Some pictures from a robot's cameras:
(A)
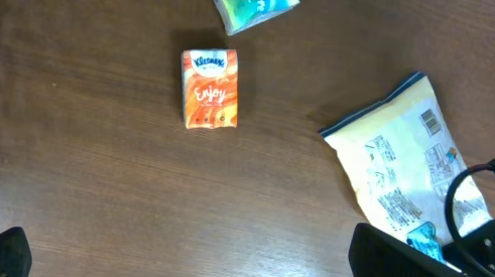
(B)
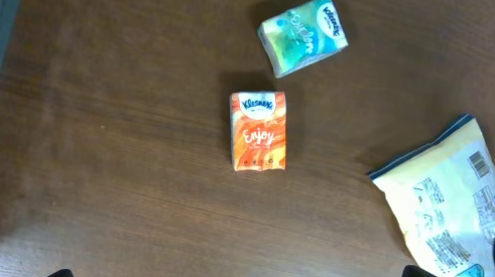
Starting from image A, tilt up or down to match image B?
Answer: Up.
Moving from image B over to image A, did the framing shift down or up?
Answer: Down.
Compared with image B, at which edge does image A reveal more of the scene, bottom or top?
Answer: Bottom.
